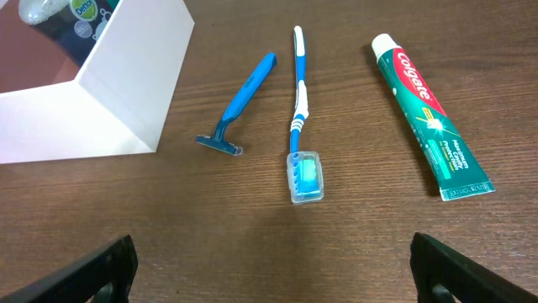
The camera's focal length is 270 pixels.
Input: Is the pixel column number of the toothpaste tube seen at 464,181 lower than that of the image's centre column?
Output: No
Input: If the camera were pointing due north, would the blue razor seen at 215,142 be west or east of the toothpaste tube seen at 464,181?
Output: West
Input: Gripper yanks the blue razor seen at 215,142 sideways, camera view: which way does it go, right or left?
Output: Right
